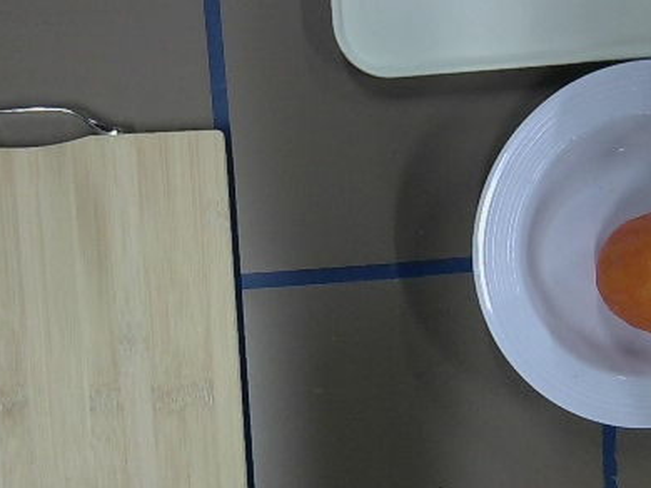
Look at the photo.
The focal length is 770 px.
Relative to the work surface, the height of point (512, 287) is 0.028 metres.
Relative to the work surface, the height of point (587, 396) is 0.029 metres.
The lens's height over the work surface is 0.492 metres.
